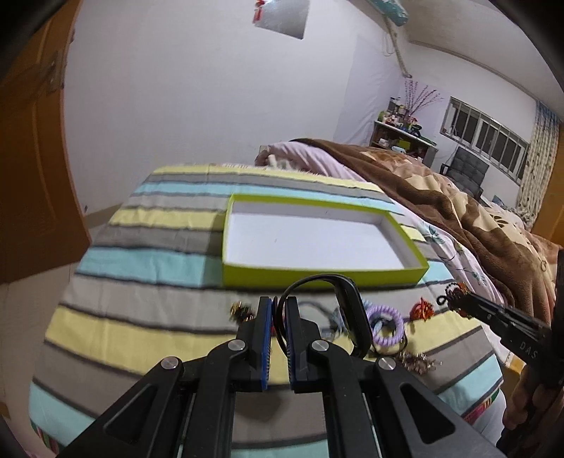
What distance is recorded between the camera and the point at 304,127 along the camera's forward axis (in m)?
1.556

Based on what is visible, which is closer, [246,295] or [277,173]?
[246,295]

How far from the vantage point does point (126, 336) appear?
0.503ft

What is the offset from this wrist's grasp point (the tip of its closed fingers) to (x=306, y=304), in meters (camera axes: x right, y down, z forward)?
(0.029, 0.028, 0.095)

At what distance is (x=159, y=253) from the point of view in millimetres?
241

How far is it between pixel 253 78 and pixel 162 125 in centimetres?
63.3

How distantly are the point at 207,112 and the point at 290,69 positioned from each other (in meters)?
0.679

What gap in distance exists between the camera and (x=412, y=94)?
5.920 feet

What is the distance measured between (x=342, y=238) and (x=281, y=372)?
225mm

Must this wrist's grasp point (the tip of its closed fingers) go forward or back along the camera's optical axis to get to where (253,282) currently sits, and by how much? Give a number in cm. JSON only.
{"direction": "forward", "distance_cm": 9.3}

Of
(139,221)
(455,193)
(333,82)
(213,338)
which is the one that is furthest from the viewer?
(333,82)

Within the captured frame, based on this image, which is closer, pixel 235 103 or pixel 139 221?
pixel 139 221

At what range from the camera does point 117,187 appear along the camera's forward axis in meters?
0.983

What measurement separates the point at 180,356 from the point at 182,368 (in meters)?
0.118

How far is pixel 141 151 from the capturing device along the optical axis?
95.9cm

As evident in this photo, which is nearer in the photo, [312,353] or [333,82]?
[312,353]

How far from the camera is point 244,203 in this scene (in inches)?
12.88

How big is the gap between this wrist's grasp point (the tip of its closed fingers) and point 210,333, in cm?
9.2

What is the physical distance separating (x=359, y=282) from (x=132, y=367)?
0.845 ft

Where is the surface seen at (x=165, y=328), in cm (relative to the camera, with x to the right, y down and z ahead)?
(-10.7, 7.7, 17.2)

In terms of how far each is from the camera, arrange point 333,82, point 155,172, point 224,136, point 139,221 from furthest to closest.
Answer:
point 333,82
point 224,136
point 155,172
point 139,221

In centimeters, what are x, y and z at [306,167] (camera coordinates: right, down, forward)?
(9.3, -27.4, 71.5)

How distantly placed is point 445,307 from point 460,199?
0.741 metres

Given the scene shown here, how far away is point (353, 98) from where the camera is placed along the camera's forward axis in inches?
64.46

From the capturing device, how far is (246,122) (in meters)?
1.253

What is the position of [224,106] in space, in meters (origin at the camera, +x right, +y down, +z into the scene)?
(-0.339, -0.853, 1.089)

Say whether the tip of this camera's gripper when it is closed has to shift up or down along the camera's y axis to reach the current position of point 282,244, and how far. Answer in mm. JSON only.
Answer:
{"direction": "up", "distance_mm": 37}
